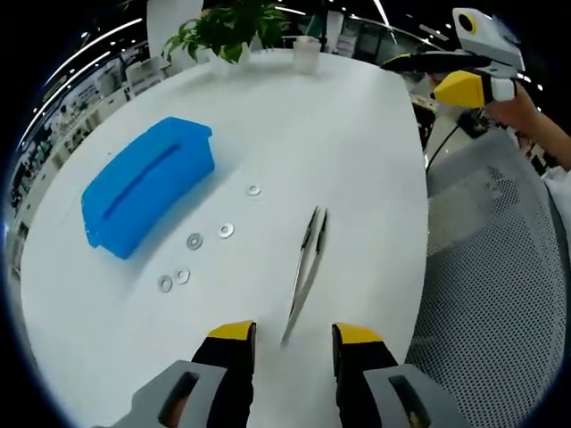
The z-distance from the camera to the blue container at (144, 191) is 13 centimeters.
Relative to the camera, the point at (215, 275) sits at a depth of 14 centimeters.
Measured point to point, the tweezers at (300, 299) and the blue container at (144, 191) are 17 centimeters apart.
Judging by eye, the tweezers at (300, 299) are 14 centimeters from the camera.
